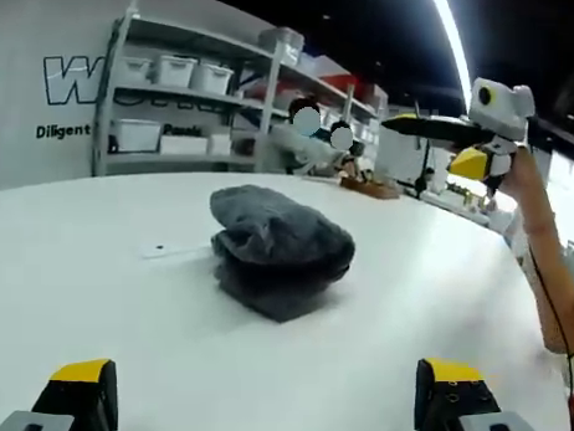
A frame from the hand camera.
point (456, 147) distance from lens	29.8 centimetres
point (302, 410) or point (252, 178) nearer camera	Point (302, 410)
point (305, 368) distance to camera	18.3 centimetres
point (348, 260) vs point (408, 285) closest	Point (348, 260)
point (133, 321) z distance from camera	18.7 centimetres
point (302, 410)–point (348, 260) distance	16.6 centimetres
